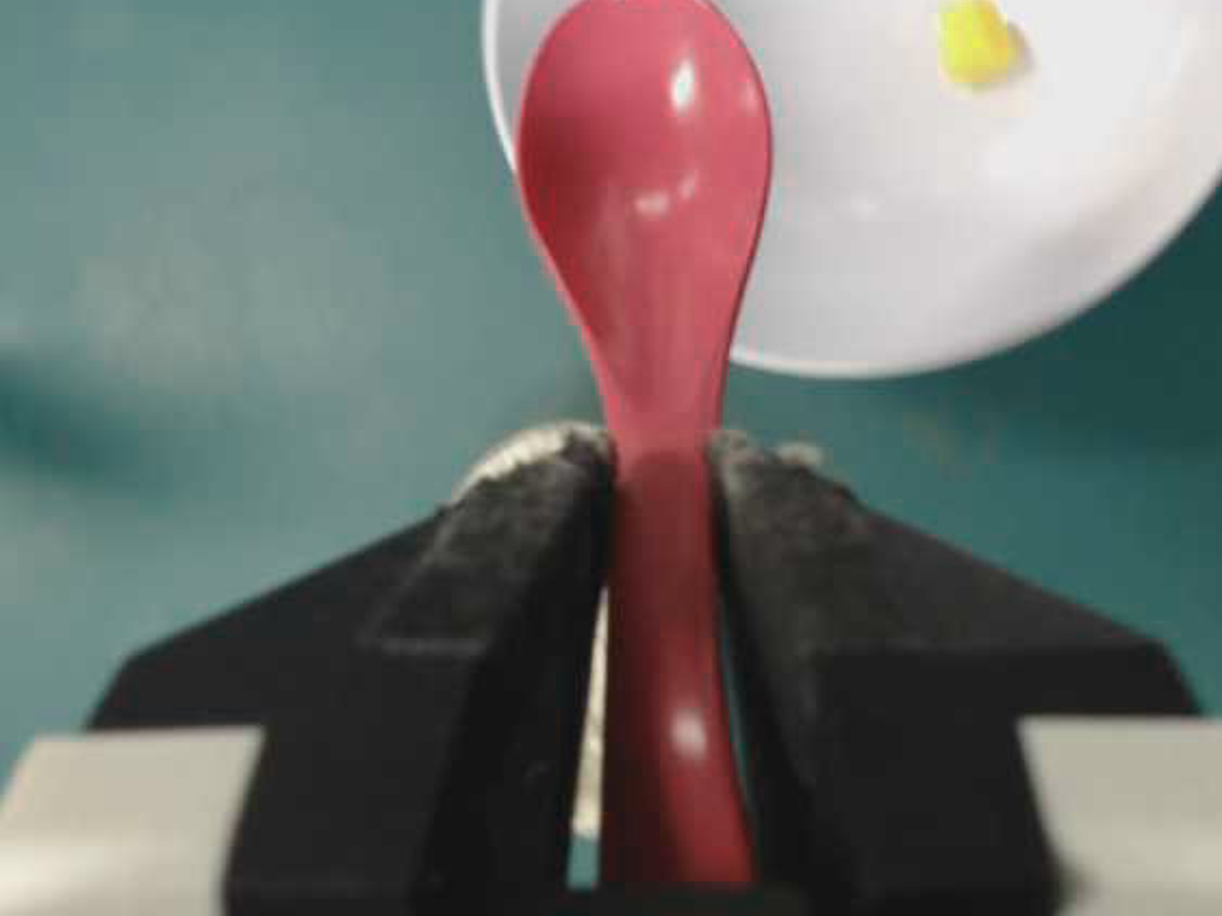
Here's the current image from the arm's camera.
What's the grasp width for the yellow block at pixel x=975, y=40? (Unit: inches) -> around 0.6 in
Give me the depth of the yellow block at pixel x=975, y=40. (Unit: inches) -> around 11.9 in
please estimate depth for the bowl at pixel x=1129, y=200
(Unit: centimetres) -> around 27.4 cm
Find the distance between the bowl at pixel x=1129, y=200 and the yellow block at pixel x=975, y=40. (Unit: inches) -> around 2.1 in
